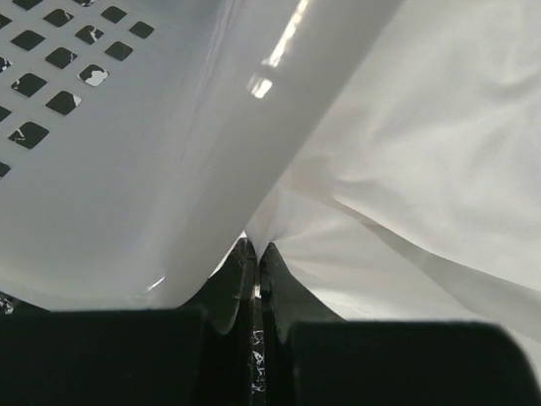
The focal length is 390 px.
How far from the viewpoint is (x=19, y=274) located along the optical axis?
0.299ft

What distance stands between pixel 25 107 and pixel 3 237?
0.038 metres

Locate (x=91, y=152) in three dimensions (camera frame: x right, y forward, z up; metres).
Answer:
(-0.051, 0.108, 0.014)

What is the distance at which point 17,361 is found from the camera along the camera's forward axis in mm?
31

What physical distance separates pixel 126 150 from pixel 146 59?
0.035 meters

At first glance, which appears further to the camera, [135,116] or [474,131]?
[474,131]

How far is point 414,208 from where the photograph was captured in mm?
165

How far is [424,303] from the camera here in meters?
0.198

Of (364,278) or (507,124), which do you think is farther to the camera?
(364,278)

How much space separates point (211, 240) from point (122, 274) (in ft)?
0.079

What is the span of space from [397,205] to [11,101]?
144mm

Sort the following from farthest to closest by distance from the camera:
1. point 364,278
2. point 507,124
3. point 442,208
point 364,278 > point 442,208 > point 507,124

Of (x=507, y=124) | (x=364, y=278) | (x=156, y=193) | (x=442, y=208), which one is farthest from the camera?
(x=364, y=278)

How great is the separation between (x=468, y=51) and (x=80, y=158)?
128 millimetres

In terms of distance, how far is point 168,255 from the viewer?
3.93 inches

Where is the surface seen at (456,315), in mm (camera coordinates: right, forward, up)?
(98, 203, -59)

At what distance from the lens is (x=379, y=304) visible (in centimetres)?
19.2

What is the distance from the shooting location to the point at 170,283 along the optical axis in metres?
0.098

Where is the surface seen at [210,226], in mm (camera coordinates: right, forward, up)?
(-16, 102, -6)

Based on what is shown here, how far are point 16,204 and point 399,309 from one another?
6.76 inches

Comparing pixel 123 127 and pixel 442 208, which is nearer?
pixel 123 127

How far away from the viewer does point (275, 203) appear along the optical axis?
17.0 cm

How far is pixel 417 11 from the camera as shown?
12.4 centimetres
